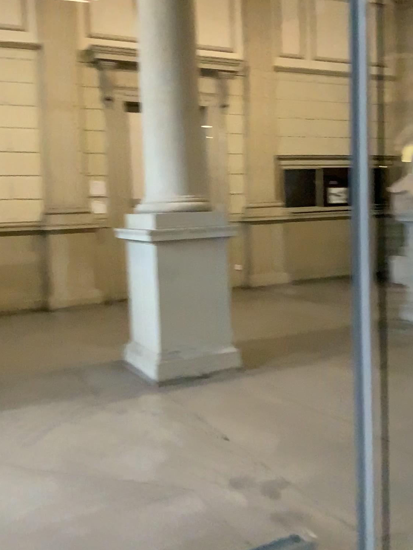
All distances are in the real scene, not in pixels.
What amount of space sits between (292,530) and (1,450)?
196 cm

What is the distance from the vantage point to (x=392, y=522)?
9.13 ft

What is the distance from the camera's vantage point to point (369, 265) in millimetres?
2108

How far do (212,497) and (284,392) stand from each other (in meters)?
1.69

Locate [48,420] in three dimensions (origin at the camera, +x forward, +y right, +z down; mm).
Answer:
(4263, -1128, 1035)

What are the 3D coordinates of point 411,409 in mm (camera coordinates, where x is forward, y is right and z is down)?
(4211, 1449, 947)

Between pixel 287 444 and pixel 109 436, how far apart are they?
3.83ft

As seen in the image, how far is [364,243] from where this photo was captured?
6.82ft

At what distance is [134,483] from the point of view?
328cm

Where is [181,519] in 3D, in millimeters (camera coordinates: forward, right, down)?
(2897, -120, 1179)

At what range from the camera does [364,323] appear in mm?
2171

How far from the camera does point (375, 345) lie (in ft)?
7.07

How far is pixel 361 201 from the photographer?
6.63ft

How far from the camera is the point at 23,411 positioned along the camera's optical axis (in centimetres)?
443

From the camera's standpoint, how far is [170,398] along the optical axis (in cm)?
468
